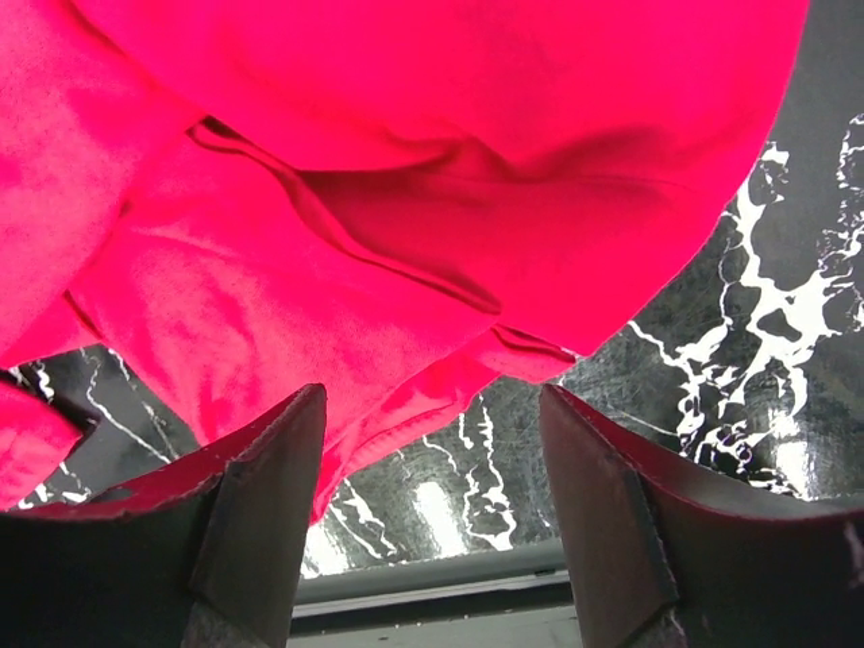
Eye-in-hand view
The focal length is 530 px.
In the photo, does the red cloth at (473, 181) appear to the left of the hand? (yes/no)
no
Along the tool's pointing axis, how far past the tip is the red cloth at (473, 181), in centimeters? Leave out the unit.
7.1
